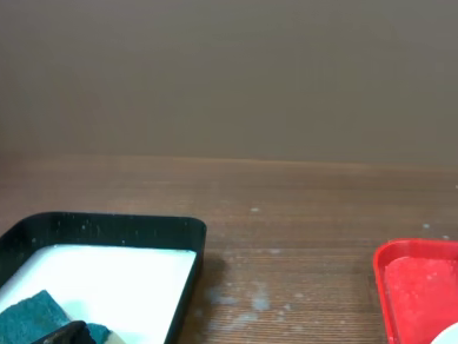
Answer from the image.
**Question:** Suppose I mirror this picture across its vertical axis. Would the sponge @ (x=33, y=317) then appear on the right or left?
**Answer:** right

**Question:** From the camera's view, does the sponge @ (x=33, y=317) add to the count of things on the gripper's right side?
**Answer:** no

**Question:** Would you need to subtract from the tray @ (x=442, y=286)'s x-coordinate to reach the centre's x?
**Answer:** yes

